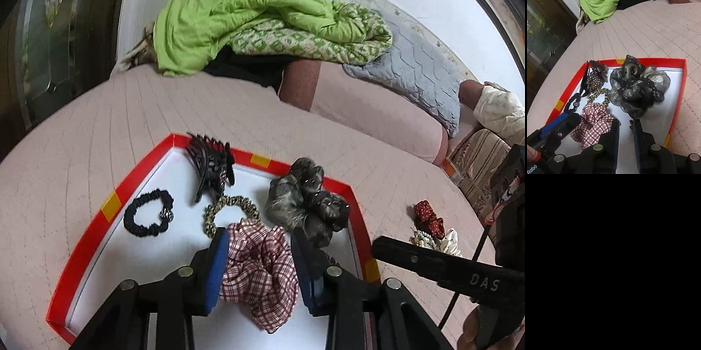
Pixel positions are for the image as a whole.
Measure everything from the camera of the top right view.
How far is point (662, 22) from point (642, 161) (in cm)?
38.5

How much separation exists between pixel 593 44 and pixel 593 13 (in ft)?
0.818

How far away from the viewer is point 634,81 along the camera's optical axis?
0.175 metres

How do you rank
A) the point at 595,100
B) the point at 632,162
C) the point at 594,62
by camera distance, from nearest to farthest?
the point at 632,162 < the point at 595,100 < the point at 594,62

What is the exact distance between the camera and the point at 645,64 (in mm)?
232

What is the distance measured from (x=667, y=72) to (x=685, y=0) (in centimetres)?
40.9

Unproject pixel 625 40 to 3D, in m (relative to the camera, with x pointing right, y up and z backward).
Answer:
(0.034, 0.142, -0.366)

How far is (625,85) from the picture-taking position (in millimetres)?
178

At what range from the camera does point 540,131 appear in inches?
6.57

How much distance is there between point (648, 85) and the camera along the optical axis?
164 millimetres

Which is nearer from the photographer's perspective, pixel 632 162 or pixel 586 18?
pixel 632 162

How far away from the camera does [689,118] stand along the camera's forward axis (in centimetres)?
15.1

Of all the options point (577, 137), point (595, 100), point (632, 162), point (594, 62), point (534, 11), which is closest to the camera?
point (632, 162)

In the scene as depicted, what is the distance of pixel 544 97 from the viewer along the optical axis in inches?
18.21

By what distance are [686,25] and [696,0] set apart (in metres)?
0.237

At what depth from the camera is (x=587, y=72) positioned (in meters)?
0.278

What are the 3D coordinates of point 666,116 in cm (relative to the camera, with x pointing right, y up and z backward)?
(7.4, -4.1, -16.6)

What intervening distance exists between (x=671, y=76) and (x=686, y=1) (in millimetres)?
419

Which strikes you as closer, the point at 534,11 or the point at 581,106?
the point at 581,106

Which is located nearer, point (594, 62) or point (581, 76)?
point (594, 62)

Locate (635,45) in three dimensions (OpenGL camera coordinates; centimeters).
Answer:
(5.7, 11.1, -32.2)

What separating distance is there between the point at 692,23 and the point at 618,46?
0.744 ft

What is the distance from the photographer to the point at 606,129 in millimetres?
175
